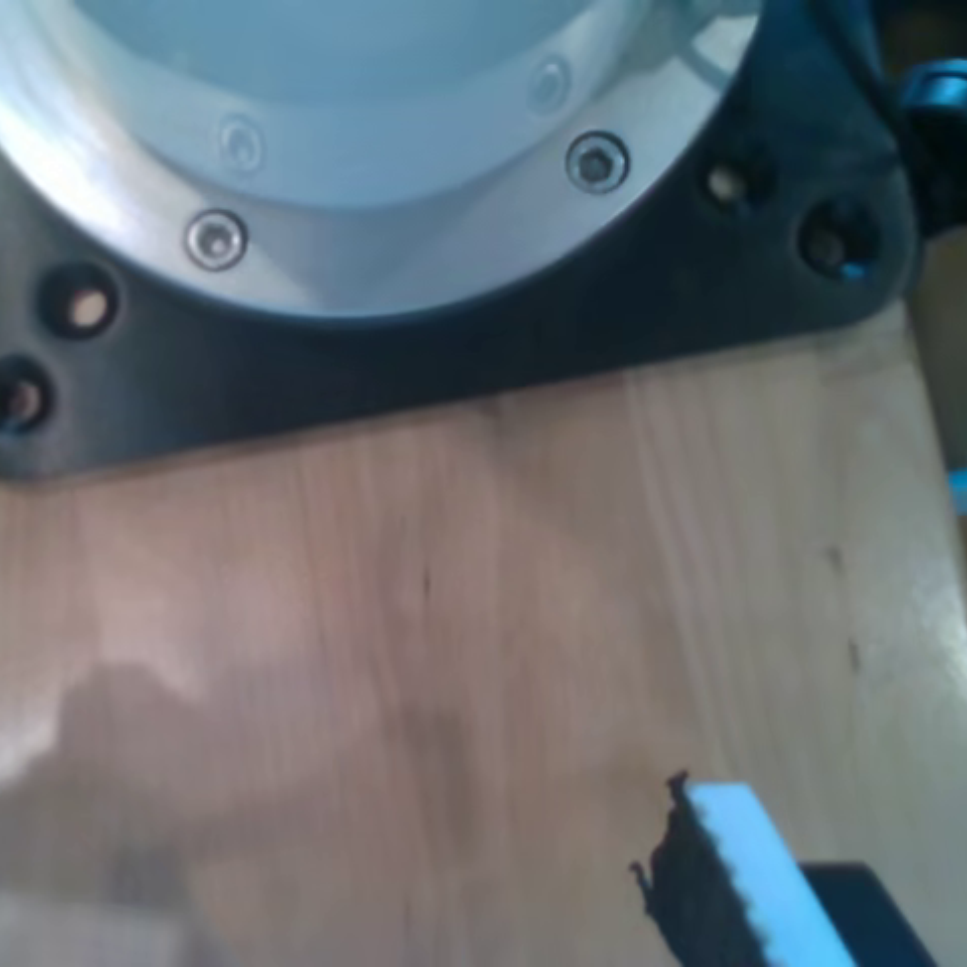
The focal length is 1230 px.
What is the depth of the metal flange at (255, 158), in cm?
16.4
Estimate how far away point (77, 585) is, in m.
0.185
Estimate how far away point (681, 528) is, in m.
0.185
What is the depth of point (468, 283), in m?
0.163
